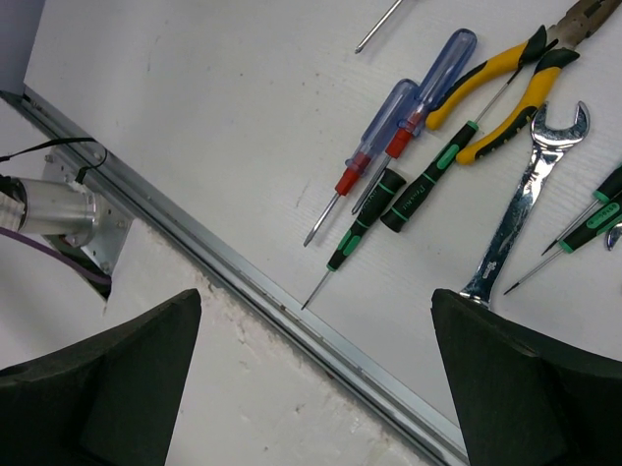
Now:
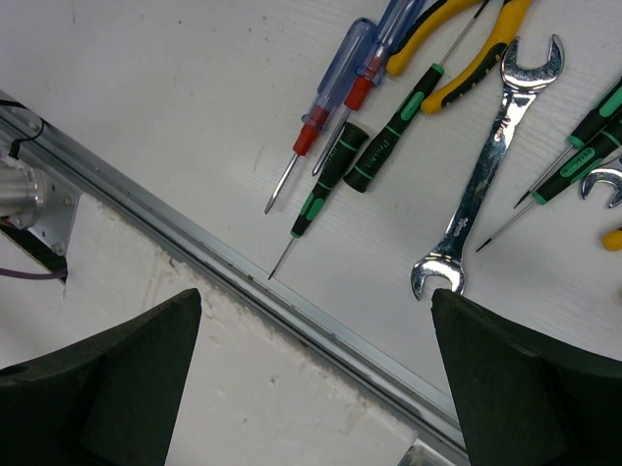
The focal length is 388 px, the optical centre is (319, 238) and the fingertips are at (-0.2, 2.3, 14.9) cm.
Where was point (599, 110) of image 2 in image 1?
out of view
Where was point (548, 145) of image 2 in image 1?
[575, 199]
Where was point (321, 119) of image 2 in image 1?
[363, 164]
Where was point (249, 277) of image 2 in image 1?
[281, 307]
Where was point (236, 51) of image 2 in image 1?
[289, 101]
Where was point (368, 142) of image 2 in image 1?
[406, 186]
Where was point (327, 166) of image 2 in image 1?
[366, 206]
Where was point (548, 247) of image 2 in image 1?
[575, 294]
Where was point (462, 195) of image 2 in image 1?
[492, 240]
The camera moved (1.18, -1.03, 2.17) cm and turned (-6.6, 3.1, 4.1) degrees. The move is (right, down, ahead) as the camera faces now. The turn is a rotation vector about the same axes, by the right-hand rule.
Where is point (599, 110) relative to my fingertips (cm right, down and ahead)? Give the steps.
Match in image 1: out of view, so can't triangulate
Depth by eye ≈ 21.4 cm
Right of the camera ≈ 15.7 cm
Down from the camera ≈ -7.2 cm
Offset = (right, down, depth) - fingertips = (15.7, -7.2, 21.4) - (-0.2, 2.3, 14.9) = (15.9, -9.5, 6.5) cm
Between the fingers? no
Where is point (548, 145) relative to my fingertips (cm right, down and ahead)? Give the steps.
Match in image 1: (575, 199)
Lens distortion: small
Corrected for the turn = (575, 199) rotated by (6.6, -3.1, -4.1) degrees = (546, 138)
Shift in y = 138 - 145 = -7 px, too small to triangulate
Depth by eye ≈ 23.5 cm
Right of the camera ≈ 14.1 cm
Down from the camera ≈ -5.7 cm
Offset = (right, down, depth) - fingertips = (14.1, -5.7, 23.5) - (-0.2, 2.3, 14.9) = (14.3, -8.0, 8.6) cm
Between the fingers? no
